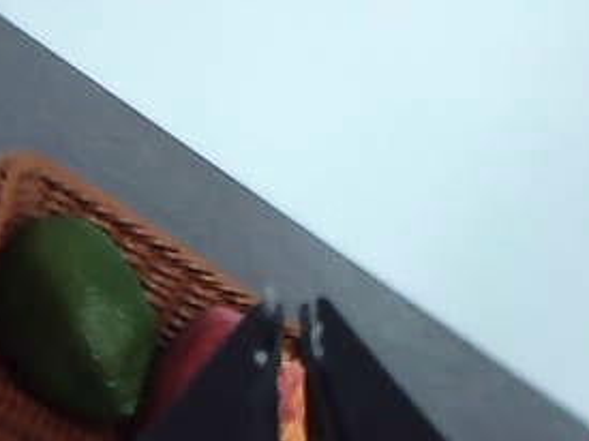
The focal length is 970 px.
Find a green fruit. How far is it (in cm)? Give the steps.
Pixel: (71, 317)
Opposite edges: (46, 398), (98, 230)
Span in pixels = sqrt((98 - 46)**2 + (398 - 230)**2) = 176 px
Actual span ~ 6.6 cm
Depth = focal length * actual span / span in pixels = 970 * 6.6 / 176 = 36.4 cm
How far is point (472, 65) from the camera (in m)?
0.762
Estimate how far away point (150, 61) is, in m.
0.736
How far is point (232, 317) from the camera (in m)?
0.392
